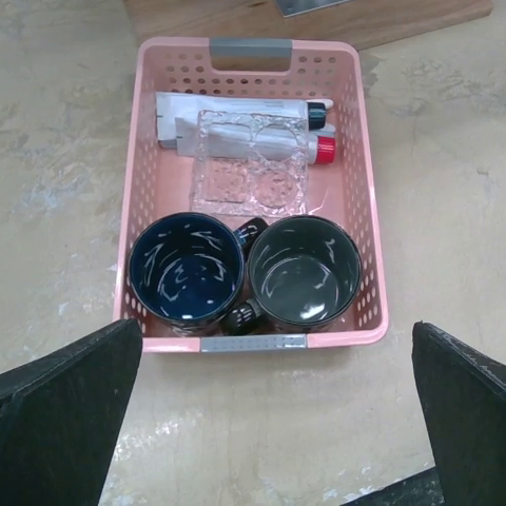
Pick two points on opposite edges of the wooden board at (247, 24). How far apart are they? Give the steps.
Real size ~ 39.1 cm
Edge pixels: (133, 24), (451, 24)
Apparent size = 451 - 133 = 318 px
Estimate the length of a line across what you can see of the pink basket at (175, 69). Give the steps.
Real size ~ 21.0 cm
Edge pixels: (124, 194), (374, 194)
Apparent size = 374 - 124 = 250 px
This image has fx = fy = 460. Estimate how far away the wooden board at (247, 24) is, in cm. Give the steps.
Distance from the camera = focal length * real size / apparent size = 460 * 39.1 / 318 = 56.6 cm
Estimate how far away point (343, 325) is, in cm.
42.6
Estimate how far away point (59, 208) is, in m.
0.45
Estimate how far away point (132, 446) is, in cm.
38.4
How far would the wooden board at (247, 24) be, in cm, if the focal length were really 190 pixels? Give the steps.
Distance from the camera = focal length * real size / apparent size = 190 * 39.1 / 318 = 23.4 cm
